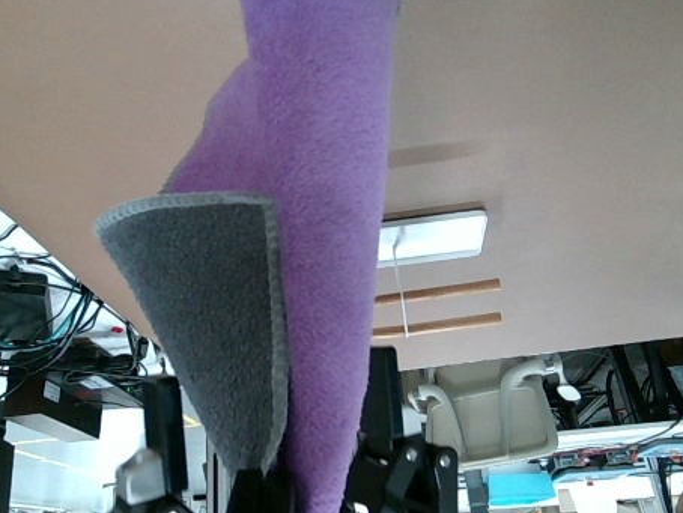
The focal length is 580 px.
### I want the one farther from the camera, pixel (244,327) or pixel (33,194).
Of pixel (244,327) and pixel (33,194), the more remote from the camera is pixel (33,194).

### Which is more close to camera, pixel (555,458) or pixel (50,248)?
The nearer to the camera, of pixel (555,458) and pixel (50,248), is pixel (50,248).

### i need the depth for pixel (641,127)
A rough figure will do.
The camera depth at pixel (641,127) is 25 inches.

### Pixel (608,443) further away than pixel (524,254)?
Yes

### Determine the distance from pixel (50,248) to pixel (524,254). A rough figure will do.
Going straight from pixel (50,248) to pixel (524,254) covers 25 inches.

### Compute the norm of the vector from pixel (608,443) to pixel (244,327). A rough figure will do.
The distance separating pixel (608,443) and pixel (244,327) is roughly 84 inches.

